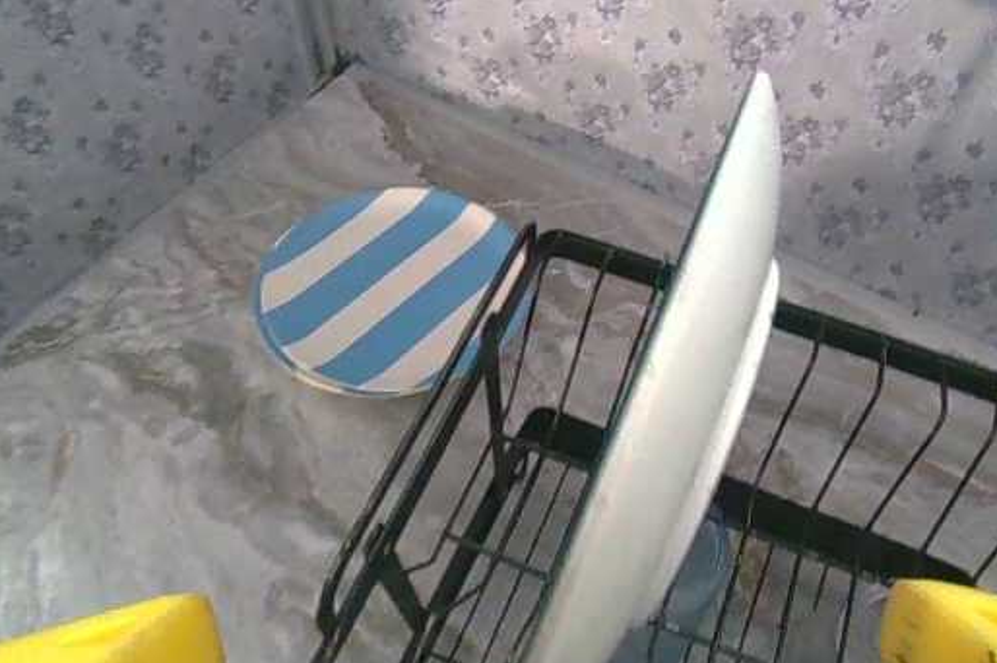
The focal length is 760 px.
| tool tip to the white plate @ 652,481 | 4.5 cm. |
